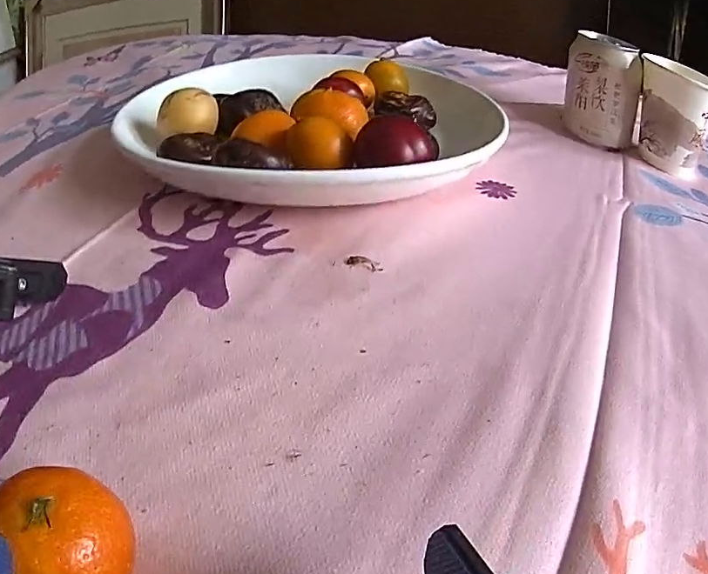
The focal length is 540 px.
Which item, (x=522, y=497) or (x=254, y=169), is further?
(x=254, y=169)

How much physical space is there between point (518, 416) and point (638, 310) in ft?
0.34

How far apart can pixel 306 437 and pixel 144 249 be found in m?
0.14

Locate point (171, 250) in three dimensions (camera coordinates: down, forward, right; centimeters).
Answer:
(-1.9, 25.5, -8.9)

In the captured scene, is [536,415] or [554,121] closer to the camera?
[536,415]

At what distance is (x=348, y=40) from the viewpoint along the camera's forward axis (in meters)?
0.61

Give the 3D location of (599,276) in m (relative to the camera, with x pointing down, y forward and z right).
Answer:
(-0.010, 0.255, 0.126)

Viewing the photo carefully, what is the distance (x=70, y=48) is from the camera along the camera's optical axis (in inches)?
49.65

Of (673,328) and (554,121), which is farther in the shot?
(554,121)

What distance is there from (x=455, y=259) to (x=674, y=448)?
13.3 centimetres

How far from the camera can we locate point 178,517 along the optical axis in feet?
0.47

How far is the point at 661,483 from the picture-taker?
0.525ft

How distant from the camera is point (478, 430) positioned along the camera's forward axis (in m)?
0.18

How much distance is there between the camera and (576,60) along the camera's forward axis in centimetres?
38.8

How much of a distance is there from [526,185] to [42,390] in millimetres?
296

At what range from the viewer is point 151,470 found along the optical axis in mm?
156

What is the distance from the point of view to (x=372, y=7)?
113.0cm

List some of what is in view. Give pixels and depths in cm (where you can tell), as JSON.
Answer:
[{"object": "paper cup", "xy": [676, 115]}, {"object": "drink can", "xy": [599, 93], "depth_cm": 38.4}, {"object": "loose orange", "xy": [66, 545], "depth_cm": 10.2}, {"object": "white bowl", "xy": [471, 141]}, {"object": "pink tablecloth", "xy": [393, 402], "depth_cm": 18.6}, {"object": "yellow round fruit", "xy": [188, 113], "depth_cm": 31.1}]
